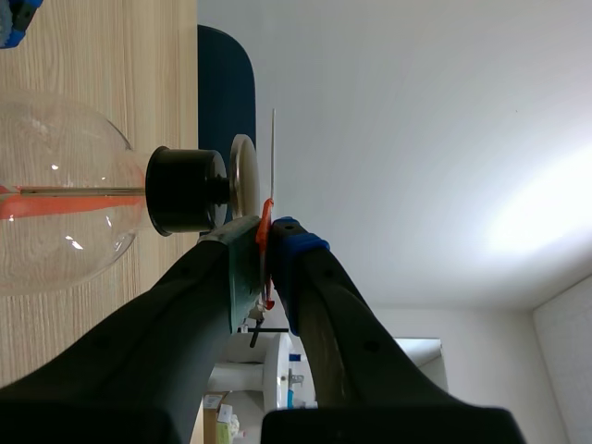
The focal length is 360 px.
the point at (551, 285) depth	221.8 cm
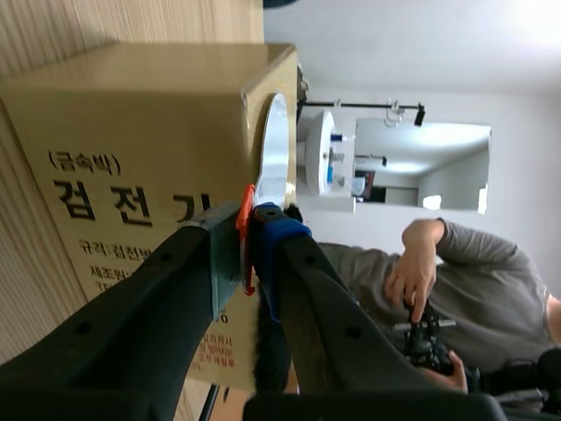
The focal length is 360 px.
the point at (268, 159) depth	14.9 cm
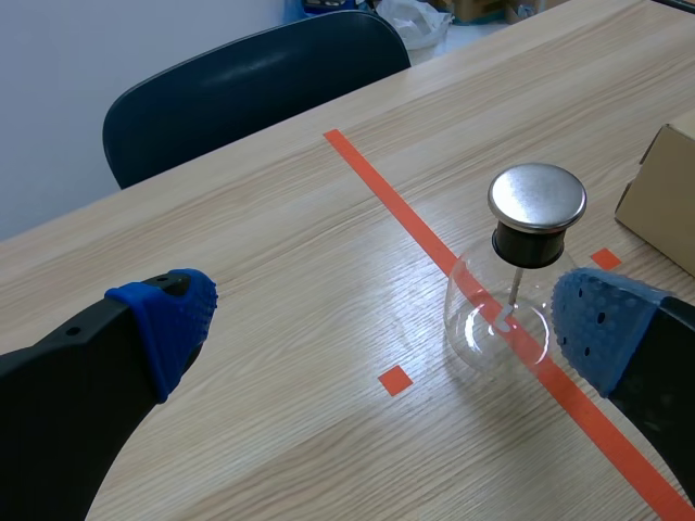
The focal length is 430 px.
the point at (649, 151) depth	33.1 cm
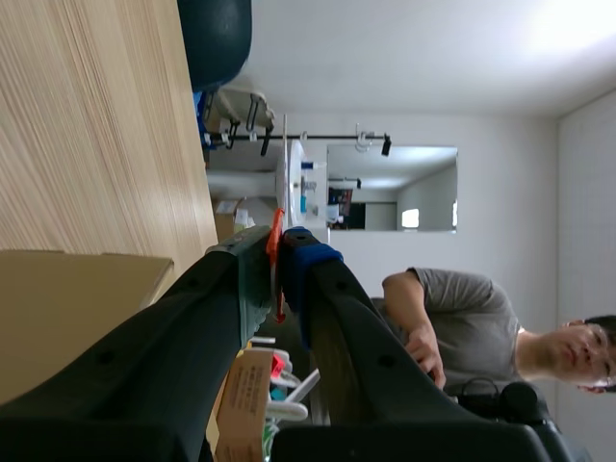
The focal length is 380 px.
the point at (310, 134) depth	264.1 cm
